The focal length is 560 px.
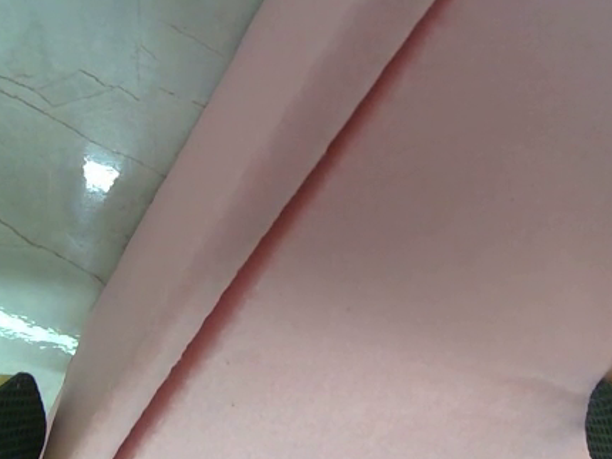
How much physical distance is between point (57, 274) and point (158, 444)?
4.4 cm

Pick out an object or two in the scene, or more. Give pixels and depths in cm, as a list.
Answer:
- pink paper box (460, 277): 7.4 cm

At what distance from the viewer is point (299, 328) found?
0.239ft

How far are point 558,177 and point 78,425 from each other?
0.238 feet

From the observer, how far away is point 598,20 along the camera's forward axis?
6.0 centimetres

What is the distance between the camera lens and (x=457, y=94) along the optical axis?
6.1 centimetres

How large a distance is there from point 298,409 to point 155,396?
20 millimetres

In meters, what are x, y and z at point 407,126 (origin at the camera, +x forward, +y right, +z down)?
(0.062, 0.011, -0.012)

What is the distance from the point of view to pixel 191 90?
8.9 centimetres

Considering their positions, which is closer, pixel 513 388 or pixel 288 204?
pixel 288 204

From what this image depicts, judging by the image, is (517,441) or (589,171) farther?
(517,441)

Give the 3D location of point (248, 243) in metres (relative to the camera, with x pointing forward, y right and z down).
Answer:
(0.065, -0.007, 0.002)

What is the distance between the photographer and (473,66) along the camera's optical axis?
0.195 feet

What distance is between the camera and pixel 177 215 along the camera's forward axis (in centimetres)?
7.8

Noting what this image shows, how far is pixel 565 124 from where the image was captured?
65 millimetres

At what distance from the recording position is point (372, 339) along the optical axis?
0.077 metres

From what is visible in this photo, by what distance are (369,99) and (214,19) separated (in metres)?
0.036
